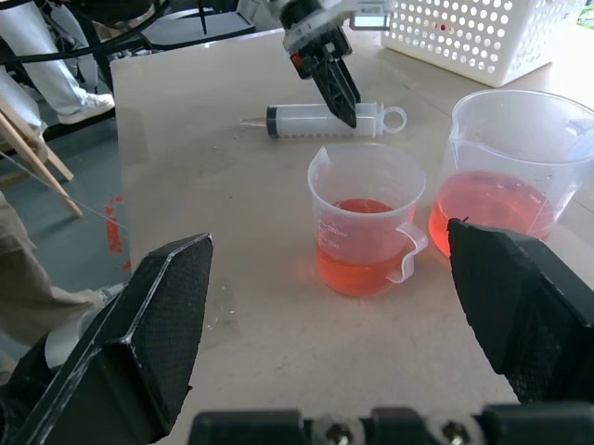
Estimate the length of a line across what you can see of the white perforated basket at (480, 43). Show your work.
Actual size ~ 23.8 cm
Edge pixels: (381, 43), (554, 43)
Size in the image = 554 - 381 = 173 px
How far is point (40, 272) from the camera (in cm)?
84.0
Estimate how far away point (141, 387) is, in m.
0.062
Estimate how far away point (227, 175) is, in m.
0.378
